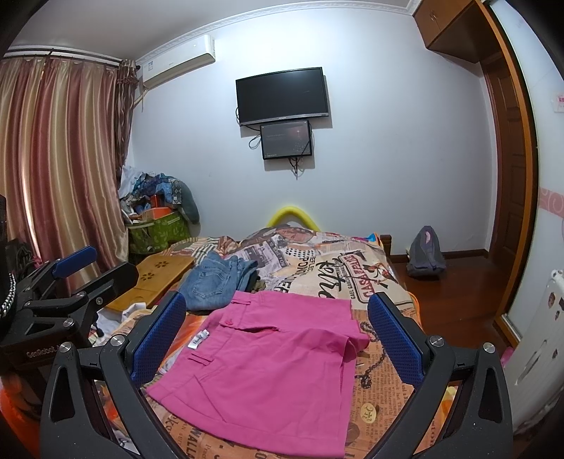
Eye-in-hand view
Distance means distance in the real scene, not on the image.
Based on this photo, what's the distance between point [310, 55] and point [356, 89]? Tell me briefly. Straight line: 0.48 meters.
What's the depth of point [356, 89] in this frame? Tell me briefly. 1.38 meters, roughly.
Is point [357, 163] less than 1 meter out from the lens? Return a boolean. false
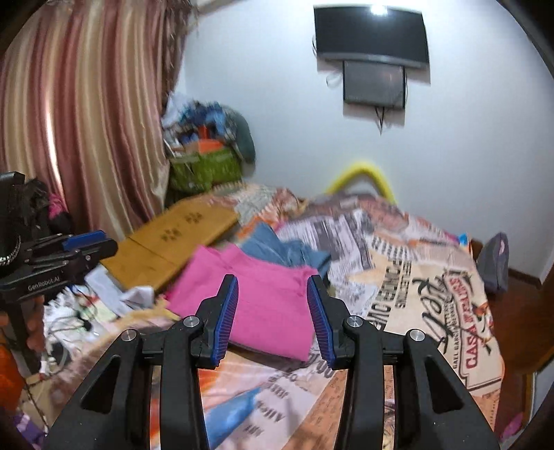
Based on this photo, what's the distance between point [297, 334] and point [268, 122]? Tell me briefly. Straight line: 1.55 meters.
What's the depth of point [416, 143] in this frame? Tell me briefly. 1.05 meters, roughly.
Is point [343, 342] less than 0.04 meters out from the lens? Return a boolean. false
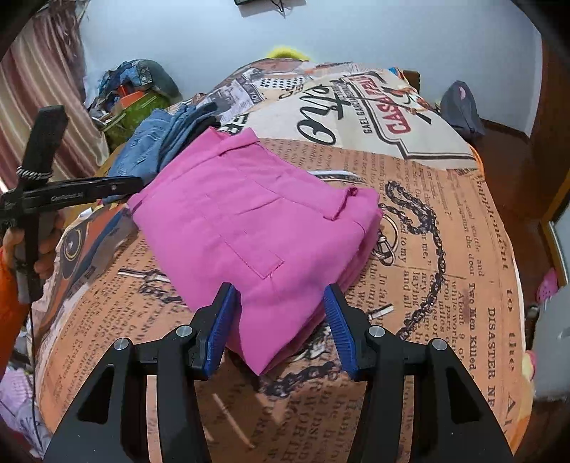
Based on this photo, what's the distance between point [205, 84] and point [357, 56]? Tell me briefly. Straight line: 1.11 meters.
What's the depth of point [205, 84] in this frame? Tell me briefly. 1.31 meters, roughly.
Is point [149, 363] less than 0.04 meters out from the lens? Return a boolean. false
